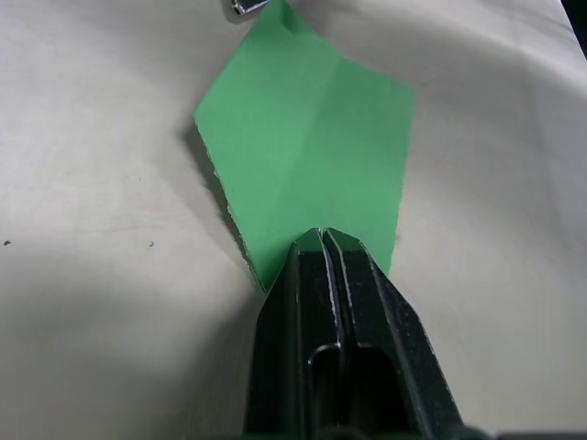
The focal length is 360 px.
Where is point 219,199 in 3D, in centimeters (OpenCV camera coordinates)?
(-2.1, -0.6, 10.1)

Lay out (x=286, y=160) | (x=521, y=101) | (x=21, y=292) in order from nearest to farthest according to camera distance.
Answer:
(x=21, y=292) < (x=286, y=160) < (x=521, y=101)

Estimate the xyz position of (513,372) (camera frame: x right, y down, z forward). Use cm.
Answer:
(5.8, 4.1, 9.5)

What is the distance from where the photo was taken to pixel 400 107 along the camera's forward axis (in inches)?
5.76

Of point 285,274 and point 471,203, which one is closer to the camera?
point 285,274

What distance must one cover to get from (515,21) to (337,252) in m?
0.27

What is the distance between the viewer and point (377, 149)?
4.96 inches

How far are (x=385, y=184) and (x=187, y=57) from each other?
0.09 m

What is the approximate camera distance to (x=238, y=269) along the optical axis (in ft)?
0.30

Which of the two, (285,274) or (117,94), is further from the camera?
(117,94)

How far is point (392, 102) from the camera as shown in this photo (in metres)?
0.15

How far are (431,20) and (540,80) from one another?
7.3 cm

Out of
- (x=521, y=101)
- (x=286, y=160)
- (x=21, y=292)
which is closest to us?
(x=21, y=292)

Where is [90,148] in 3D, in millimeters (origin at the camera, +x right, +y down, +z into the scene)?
(-59, -20, 104)

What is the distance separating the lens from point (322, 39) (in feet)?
0.51

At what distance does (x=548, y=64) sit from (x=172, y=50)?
0.730ft

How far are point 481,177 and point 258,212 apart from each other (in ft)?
0.31

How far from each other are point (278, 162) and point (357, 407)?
0.07 m

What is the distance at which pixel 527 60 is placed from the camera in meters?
0.22

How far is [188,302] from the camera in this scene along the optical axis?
0.283 feet

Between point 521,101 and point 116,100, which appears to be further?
point 521,101

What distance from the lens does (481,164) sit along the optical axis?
0.14m

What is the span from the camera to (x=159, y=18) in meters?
0.15
